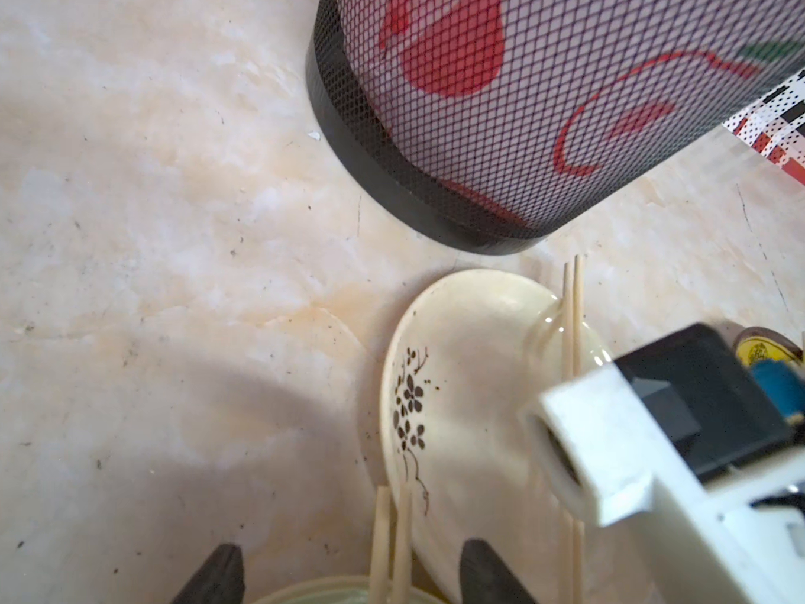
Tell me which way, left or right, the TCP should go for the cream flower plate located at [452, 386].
right
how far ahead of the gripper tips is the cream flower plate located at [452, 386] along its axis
88 mm
